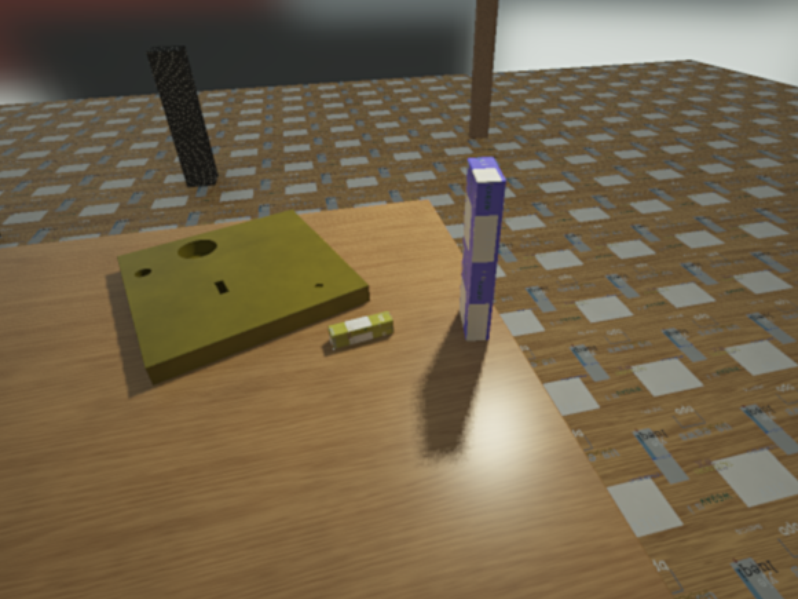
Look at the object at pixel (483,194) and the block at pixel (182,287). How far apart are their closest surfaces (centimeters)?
9.2
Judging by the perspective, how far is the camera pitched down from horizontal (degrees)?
37
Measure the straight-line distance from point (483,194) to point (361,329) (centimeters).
16.6
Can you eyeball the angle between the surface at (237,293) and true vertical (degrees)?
90
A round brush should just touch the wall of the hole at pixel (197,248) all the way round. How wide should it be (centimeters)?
4.3
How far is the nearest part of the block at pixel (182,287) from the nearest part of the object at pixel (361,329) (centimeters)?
3.0
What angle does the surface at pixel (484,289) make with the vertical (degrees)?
0
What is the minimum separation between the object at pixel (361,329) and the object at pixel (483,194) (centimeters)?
6.6
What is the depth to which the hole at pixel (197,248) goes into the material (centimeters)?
1.9
